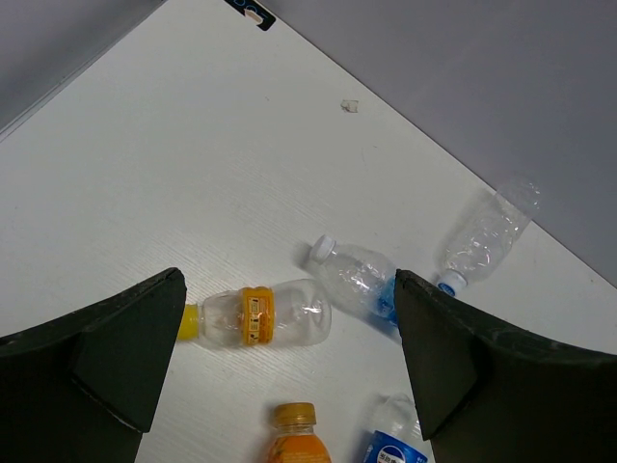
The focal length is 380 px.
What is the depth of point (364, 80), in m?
0.549
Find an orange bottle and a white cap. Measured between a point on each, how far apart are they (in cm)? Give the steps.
Orange bottle: at (296, 444), depth ≈ 33.6 cm
White cap: at (324, 245), depth ≈ 40.6 cm
Offset in the image plane ≈ 17.8 cm
Depth offset = 40.6 - 33.6 = 7.0 cm
Straight-line distance = √(offset in the image plane² + depth offset²) = √(17.8² + 7.0²) = 19.1 cm
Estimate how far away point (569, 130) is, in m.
0.472
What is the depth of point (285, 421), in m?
0.352
